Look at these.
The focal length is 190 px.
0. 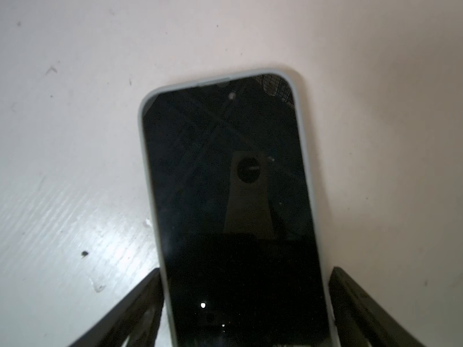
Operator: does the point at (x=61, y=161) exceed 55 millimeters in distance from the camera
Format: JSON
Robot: {"estimate": true}
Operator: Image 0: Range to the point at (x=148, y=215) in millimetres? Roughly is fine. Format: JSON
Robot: {"estimate_mm": 104}
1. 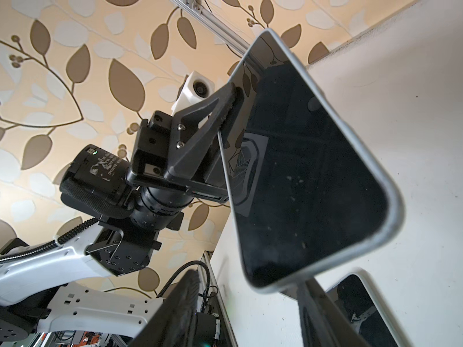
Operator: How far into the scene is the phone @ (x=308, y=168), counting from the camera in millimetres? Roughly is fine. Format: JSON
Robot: {"estimate_mm": 80}
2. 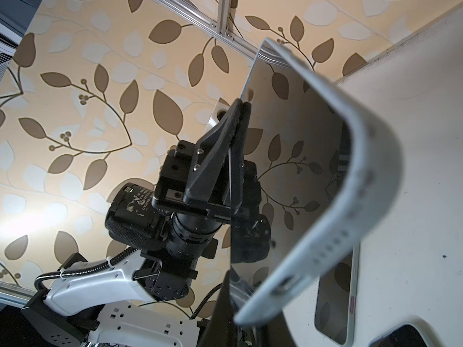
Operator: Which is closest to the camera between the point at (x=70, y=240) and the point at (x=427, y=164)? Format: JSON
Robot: {"estimate": "point at (x=427, y=164)"}
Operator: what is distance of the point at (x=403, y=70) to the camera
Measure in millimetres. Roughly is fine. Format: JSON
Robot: {"estimate_mm": 356}
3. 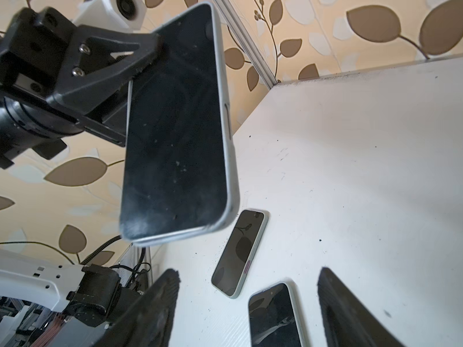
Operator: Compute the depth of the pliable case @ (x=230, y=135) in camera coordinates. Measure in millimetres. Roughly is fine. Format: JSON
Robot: {"estimate_mm": 105}
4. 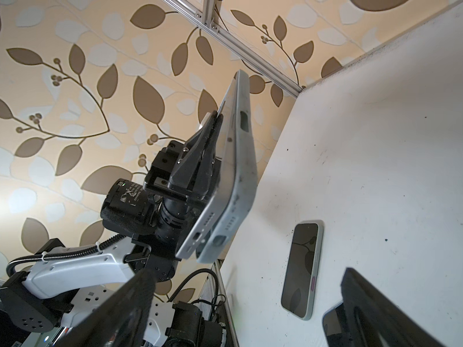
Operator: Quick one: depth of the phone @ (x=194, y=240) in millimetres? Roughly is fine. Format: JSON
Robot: {"estimate_mm": 103}
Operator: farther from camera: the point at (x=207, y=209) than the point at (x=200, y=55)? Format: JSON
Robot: {"estimate": false}
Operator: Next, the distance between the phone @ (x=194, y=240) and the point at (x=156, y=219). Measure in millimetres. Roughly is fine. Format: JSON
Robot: {"estimate_mm": 197}
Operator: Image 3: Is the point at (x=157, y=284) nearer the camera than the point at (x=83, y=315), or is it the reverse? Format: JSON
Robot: {"estimate": "point at (x=157, y=284)"}
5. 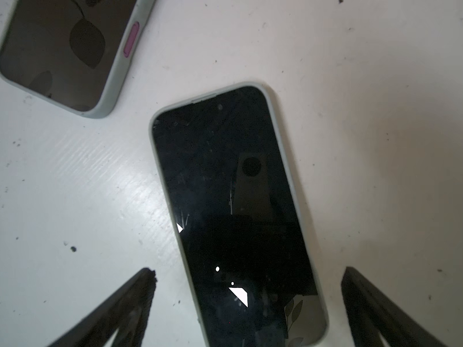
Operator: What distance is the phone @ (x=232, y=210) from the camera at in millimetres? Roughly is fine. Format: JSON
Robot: {"estimate_mm": 117}
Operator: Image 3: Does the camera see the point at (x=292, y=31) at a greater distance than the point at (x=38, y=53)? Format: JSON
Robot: {"estimate": true}
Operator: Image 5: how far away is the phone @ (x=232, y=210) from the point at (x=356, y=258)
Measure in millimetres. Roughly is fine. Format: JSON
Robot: {"estimate_mm": 82}
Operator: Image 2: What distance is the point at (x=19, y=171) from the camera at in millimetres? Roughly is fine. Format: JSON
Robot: {"estimate_mm": 675}
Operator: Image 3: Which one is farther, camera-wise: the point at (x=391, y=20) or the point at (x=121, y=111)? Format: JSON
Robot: {"estimate": "point at (x=391, y=20)"}
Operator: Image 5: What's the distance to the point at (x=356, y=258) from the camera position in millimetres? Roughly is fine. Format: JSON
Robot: {"estimate_mm": 117}
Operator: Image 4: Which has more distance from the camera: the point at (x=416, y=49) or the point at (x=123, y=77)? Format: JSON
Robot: {"estimate": "point at (x=123, y=77)"}
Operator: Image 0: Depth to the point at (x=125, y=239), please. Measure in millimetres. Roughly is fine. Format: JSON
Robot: {"estimate_mm": 105}
